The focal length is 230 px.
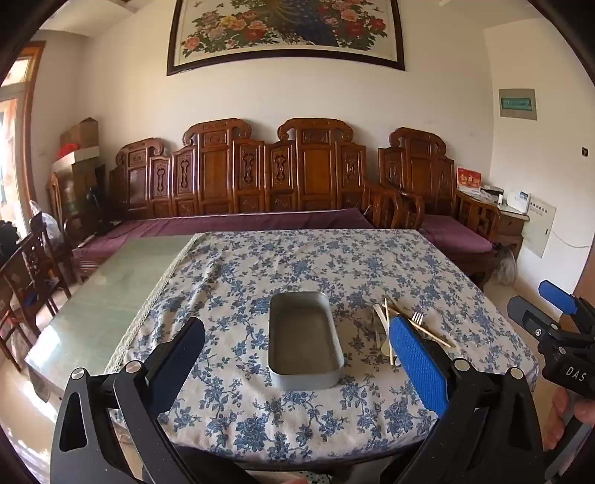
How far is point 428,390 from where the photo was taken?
69 mm

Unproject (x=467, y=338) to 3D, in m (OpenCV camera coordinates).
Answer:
(0.396, 0.197, 0.396)

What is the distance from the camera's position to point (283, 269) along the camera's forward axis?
0.68m

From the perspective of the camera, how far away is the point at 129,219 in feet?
4.96

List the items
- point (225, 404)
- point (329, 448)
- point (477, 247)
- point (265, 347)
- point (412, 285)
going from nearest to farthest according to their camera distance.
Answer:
point (329, 448) → point (225, 404) → point (265, 347) → point (412, 285) → point (477, 247)

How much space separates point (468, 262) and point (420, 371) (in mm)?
1372

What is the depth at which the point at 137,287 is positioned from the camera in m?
0.57

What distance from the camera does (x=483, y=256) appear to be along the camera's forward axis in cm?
106.3

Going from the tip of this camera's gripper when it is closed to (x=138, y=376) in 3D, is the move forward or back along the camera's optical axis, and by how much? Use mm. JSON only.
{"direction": "back", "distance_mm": 71}

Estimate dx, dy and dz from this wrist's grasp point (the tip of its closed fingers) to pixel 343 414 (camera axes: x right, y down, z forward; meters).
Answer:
(0.074, 0.220, 0.160)

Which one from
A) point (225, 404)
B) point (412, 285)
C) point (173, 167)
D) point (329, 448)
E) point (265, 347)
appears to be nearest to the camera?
point (329, 448)

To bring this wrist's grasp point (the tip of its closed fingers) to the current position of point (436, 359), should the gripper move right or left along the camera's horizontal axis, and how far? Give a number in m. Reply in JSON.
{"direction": "right", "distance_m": 0.057}

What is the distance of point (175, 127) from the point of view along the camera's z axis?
4.479ft

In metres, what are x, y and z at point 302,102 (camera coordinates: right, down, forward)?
(0.040, -1.053, 1.345)

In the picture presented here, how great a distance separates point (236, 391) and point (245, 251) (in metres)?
0.51

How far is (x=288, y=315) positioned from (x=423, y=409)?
1.134 feet

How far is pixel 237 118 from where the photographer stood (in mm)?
1357

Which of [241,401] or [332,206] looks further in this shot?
[332,206]

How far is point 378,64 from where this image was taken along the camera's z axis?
1.18m

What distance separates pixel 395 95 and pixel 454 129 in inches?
24.17

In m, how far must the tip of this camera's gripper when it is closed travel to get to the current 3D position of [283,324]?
0.37

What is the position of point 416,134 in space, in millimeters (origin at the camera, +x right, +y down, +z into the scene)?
(903, -895, 1390)

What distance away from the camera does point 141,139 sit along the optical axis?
1.36 m

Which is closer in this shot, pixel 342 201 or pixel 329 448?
pixel 329 448

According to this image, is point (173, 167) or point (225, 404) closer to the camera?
point (225, 404)

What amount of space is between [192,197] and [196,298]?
120.2cm

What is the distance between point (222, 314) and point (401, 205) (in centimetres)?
91.1
